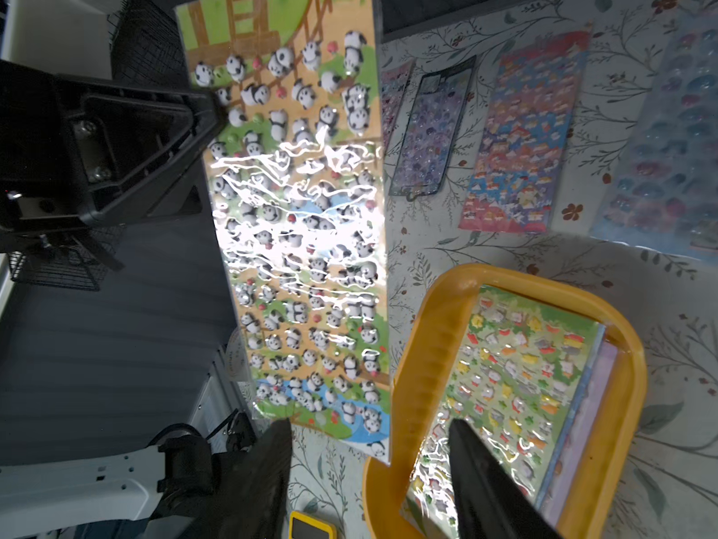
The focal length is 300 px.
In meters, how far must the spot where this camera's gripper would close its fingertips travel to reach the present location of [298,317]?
0.08

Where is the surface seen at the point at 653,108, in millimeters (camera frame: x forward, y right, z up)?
(245, 253, 129)

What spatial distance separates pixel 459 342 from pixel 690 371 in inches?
6.50

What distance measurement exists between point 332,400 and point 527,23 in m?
0.46

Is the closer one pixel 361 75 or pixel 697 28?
pixel 361 75

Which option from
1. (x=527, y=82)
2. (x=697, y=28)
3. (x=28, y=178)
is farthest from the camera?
(x=527, y=82)

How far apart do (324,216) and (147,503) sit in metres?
0.46

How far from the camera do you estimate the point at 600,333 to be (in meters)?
0.21

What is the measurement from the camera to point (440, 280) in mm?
285

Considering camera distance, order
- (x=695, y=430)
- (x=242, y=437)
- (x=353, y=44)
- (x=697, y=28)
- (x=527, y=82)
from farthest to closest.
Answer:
(x=242, y=437) → (x=527, y=82) → (x=697, y=28) → (x=695, y=430) → (x=353, y=44)

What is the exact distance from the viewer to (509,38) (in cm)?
37.2

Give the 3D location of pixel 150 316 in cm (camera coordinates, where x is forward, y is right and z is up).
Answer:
(63.5, -42.3, -8.9)

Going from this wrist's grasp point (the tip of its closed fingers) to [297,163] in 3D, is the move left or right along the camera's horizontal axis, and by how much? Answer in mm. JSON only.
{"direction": "left", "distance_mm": 32}

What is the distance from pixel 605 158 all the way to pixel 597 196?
0.113 ft

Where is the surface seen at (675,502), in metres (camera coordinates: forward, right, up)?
(0.187, 0.203, -0.139)

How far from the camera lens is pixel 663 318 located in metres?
0.21

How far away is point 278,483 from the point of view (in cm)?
7.2

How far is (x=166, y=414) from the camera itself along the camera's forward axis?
727 mm

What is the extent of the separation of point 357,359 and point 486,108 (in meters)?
0.36

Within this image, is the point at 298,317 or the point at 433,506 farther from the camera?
the point at 433,506

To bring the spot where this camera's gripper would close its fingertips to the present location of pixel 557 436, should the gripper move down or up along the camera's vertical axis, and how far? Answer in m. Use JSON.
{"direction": "down", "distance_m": 0.068}

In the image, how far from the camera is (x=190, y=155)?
144mm

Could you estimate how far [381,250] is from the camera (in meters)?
0.13

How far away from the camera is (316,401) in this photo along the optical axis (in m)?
0.17

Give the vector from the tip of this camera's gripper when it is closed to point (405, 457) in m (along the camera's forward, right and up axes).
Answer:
(0.203, 0.042, -0.123)

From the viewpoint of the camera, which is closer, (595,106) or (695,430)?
(695,430)

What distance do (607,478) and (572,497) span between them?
0.05 m
